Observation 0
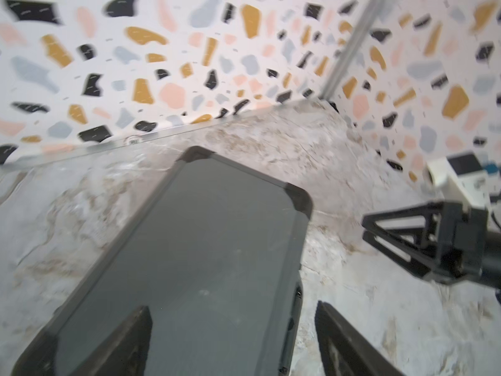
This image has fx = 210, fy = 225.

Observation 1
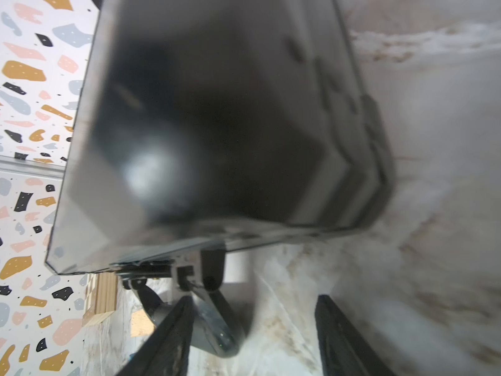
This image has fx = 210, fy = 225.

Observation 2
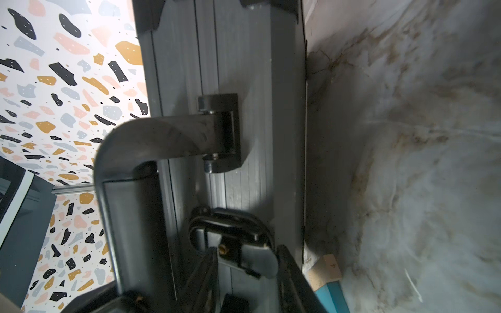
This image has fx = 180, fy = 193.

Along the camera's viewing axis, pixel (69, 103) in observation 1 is 44.2 centimetres out.
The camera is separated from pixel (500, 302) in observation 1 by 6.3 centimetres.
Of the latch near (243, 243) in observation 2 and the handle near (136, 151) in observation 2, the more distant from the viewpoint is the latch.
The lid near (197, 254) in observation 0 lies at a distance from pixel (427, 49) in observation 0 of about 62.6 centimetres.
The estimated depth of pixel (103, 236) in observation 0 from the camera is 31.6 centimetres.
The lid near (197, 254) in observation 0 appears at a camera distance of 24.3 centimetres.
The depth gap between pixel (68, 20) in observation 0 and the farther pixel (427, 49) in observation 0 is 22.3 centimetres.
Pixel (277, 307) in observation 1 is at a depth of 12.3 centimetres.
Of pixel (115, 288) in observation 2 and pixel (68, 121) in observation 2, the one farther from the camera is pixel (68, 121) in observation 2.
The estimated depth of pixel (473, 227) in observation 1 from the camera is 6.9 centimetres.
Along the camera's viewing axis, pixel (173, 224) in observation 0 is 25.5 centimetres out.
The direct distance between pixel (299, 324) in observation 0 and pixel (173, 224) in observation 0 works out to 24.1 centimetres.
